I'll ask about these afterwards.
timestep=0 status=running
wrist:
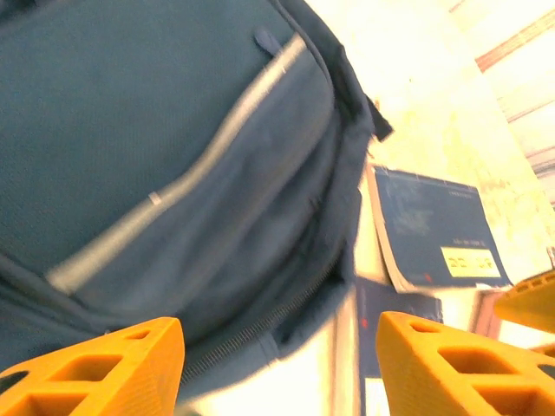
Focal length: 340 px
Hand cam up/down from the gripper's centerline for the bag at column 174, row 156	up
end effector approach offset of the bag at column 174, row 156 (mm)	103
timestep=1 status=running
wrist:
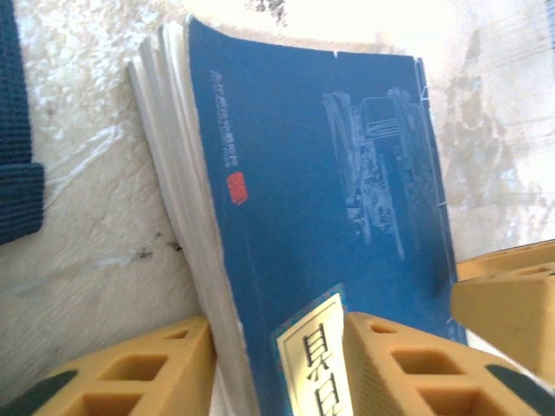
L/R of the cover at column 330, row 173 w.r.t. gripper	right
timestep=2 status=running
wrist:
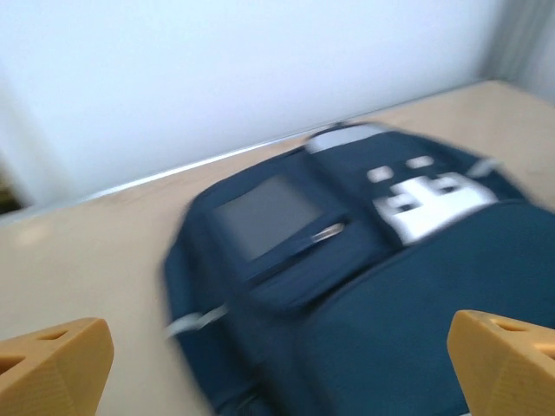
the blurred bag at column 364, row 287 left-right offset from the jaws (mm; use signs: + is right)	+66
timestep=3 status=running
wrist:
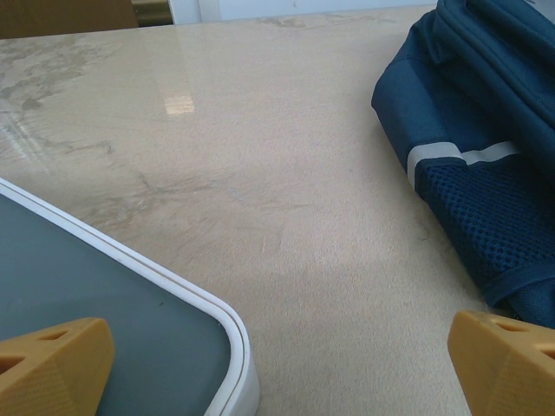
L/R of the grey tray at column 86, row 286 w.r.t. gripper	left
